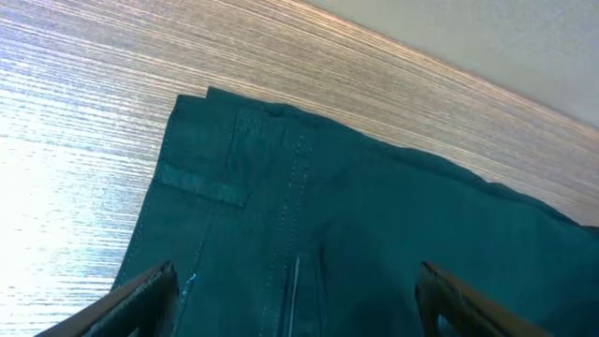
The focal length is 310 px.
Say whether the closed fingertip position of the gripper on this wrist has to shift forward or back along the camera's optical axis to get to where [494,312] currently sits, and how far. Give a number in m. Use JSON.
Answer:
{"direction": "back", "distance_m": 0.032}

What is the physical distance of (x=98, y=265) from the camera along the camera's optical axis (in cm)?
16.1

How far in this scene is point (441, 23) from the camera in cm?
27.6

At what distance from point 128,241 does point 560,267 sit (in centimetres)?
35.7

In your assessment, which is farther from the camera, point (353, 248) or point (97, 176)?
point (353, 248)

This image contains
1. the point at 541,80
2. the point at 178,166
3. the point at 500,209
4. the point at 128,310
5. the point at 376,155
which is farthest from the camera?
the point at 541,80

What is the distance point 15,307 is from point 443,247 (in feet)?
0.89

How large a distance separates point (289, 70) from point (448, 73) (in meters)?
0.18

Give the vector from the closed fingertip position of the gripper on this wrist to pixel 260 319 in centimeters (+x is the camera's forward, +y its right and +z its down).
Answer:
(8.3, -2.2, 5.5)

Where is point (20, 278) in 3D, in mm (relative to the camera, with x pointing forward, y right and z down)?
(148, -138, 54)

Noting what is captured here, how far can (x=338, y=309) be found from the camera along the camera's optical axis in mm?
198

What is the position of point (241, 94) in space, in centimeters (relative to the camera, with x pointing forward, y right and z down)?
(22.3, -4.3, -5.5)

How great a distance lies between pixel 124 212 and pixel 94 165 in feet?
0.11

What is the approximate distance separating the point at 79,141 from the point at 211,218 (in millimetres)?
89

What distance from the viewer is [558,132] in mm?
356

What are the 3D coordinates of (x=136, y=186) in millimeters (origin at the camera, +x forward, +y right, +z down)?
(179, -97, 10)

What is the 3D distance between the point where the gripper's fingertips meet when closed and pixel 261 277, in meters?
0.10

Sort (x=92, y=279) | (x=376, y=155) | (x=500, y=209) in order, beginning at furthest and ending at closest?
(x=500, y=209), (x=376, y=155), (x=92, y=279)

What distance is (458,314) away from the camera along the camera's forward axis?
7.2cm

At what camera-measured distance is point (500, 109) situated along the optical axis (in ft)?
1.08

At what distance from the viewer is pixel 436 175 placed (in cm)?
26.1

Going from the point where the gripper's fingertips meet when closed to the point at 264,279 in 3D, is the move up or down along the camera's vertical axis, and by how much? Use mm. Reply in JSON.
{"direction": "down", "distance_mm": 34}

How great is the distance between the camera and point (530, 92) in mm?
351

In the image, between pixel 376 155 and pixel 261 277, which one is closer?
pixel 261 277

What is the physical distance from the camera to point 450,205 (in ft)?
0.84

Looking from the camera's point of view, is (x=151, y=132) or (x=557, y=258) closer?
(x=151, y=132)

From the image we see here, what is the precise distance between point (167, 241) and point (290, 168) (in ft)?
0.30
